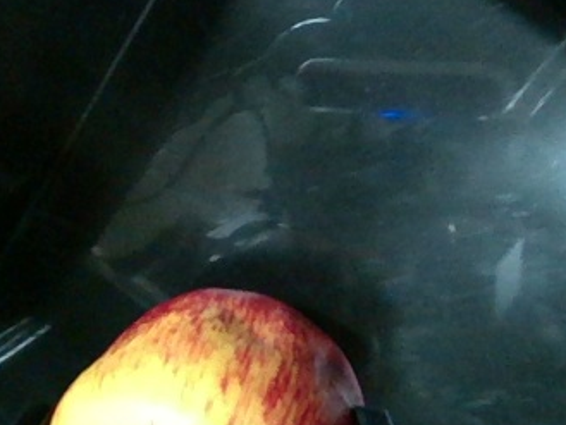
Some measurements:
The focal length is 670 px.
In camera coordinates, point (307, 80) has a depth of 7.0 inches.
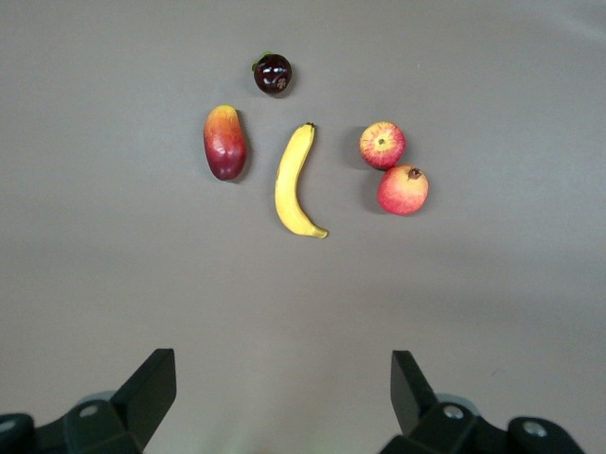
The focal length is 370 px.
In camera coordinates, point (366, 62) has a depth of 23.6 inches.
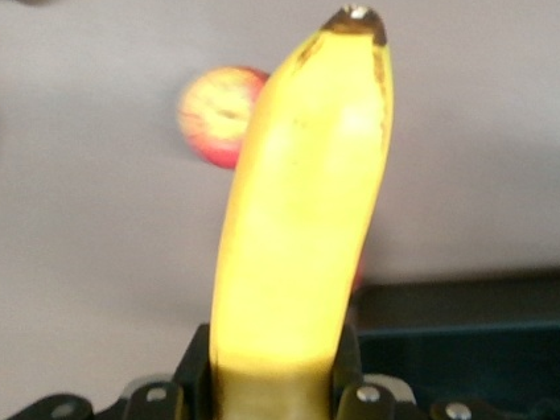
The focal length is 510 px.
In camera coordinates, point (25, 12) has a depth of 15.5 inches.
